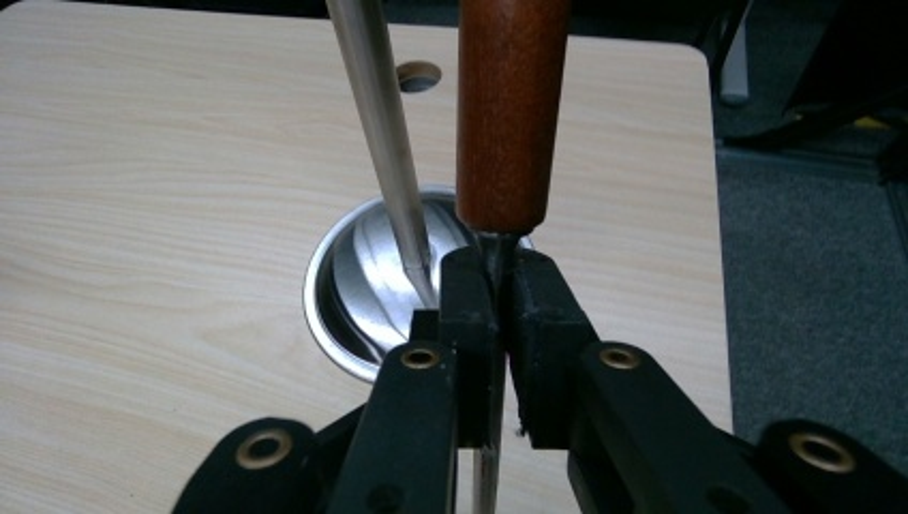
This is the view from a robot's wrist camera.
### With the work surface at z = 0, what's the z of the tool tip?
0.154 meters

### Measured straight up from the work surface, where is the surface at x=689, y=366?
0.000 meters

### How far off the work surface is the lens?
0.251 meters

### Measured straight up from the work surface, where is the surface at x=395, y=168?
0.108 meters

